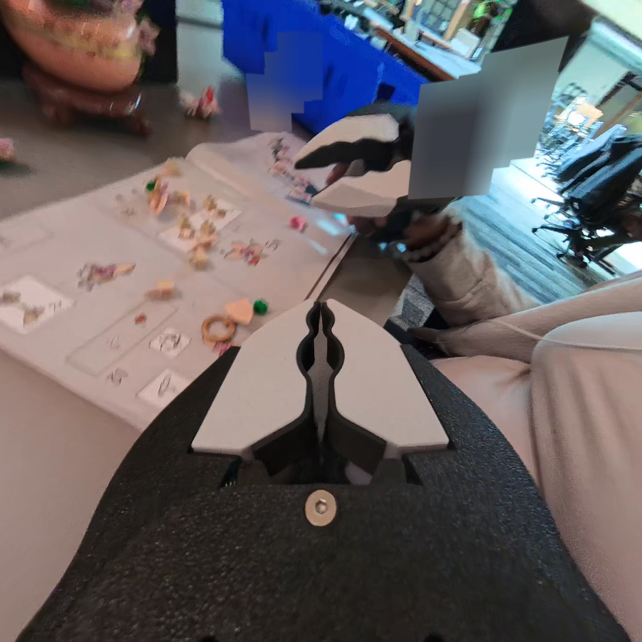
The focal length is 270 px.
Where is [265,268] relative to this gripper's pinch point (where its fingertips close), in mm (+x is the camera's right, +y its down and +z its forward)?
(-44, -33, 69)

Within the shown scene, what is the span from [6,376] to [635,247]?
492.2 centimetres

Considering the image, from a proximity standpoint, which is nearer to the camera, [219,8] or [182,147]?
[182,147]

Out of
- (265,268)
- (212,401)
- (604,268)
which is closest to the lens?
(212,401)

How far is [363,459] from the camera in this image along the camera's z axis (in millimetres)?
71

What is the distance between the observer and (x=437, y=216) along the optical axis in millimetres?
246

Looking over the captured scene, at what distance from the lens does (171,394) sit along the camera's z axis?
0.14 metres

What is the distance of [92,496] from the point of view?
0.353 ft

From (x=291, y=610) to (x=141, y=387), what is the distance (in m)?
0.13

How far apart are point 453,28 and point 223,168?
6.56m

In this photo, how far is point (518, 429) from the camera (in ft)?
0.61

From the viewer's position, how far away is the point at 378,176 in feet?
0.58

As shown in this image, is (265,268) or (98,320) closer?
(98,320)

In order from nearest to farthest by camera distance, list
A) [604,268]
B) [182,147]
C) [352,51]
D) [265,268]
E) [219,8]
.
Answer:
[265,268]
[182,147]
[352,51]
[219,8]
[604,268]

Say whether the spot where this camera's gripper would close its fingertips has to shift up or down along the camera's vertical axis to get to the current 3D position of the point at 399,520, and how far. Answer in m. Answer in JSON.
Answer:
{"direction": "down", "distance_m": 0.044}

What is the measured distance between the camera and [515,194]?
3451 mm

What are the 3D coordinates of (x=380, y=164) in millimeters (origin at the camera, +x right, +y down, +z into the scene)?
(45, -119, 205)

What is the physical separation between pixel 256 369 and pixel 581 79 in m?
6.85

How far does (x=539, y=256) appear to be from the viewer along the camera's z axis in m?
2.56

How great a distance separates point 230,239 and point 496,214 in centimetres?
335.5

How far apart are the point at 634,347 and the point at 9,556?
11.93 inches

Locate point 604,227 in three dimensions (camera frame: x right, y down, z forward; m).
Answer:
(2.689, -0.887, 2.556)

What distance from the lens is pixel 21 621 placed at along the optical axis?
0.09m

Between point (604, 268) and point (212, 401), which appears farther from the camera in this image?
point (604, 268)

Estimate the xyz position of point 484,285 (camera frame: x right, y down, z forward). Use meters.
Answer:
(0.173, -0.037, 0.285)

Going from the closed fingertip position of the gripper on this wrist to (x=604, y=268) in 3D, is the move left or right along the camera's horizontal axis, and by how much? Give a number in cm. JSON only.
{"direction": "right", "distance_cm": 305.6}

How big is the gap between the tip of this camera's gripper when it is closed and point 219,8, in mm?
906
